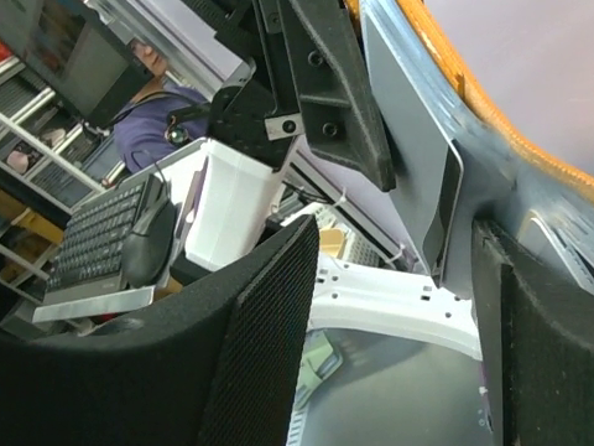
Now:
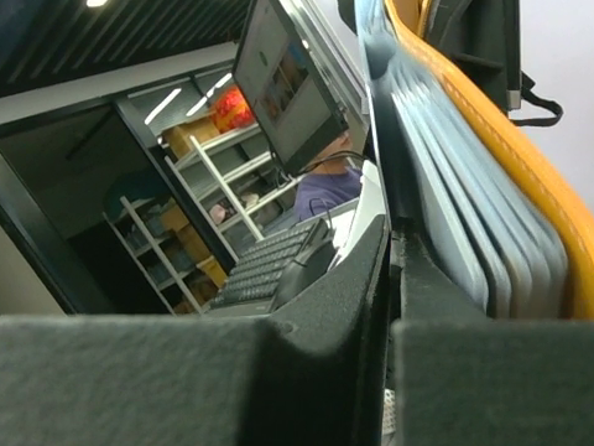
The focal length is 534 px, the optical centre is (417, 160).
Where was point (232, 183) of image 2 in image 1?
[24, 123]
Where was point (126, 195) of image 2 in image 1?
out of view
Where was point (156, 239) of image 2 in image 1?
out of view
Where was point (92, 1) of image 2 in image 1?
out of view
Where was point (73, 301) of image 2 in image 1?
out of view
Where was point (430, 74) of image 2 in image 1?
moved
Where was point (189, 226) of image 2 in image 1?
out of view
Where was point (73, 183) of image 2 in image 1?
out of view
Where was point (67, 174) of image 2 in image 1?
out of view
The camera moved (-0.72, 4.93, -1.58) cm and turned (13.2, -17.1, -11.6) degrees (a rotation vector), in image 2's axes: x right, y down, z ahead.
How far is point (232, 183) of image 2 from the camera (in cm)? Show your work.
Match in image 1: (24, 123)
Lens distortion: small
Without the rotation = (24, 123) rotated by (-13.2, 17.1, 11.6) degrees = (232, 191)
Disparity in y = 191 − 183 = 8 px, too small to triangulate
Estimated depth ≈ 437.3 cm
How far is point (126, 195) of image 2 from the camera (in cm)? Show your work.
Match in image 1: out of view, so can't triangulate
Estimated depth ≈ 438.9 cm
